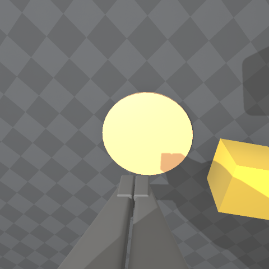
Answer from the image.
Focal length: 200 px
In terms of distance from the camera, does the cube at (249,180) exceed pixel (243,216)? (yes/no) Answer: No
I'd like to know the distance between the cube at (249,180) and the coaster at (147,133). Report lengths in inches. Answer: Somewhere around 3.8 inches.
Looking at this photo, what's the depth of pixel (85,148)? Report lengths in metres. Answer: Its depth is about 0.220 metres.
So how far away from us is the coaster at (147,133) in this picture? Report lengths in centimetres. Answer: 20.0 centimetres, roughly.
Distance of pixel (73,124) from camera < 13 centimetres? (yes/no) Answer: No
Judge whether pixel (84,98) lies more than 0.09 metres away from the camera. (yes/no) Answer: Yes
